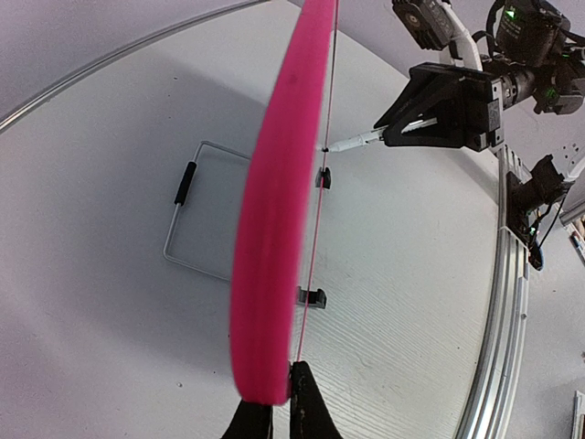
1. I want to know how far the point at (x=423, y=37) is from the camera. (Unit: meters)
roughly 0.216 meters
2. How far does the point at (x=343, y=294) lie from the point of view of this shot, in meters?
roughly 0.339 meters
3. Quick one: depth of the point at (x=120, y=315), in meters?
roughly 0.250 meters
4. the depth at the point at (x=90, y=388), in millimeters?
roughly 208 millimeters
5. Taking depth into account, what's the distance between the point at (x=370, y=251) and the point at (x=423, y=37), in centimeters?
roughly 25.5 centimeters
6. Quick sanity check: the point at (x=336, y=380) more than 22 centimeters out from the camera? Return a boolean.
true
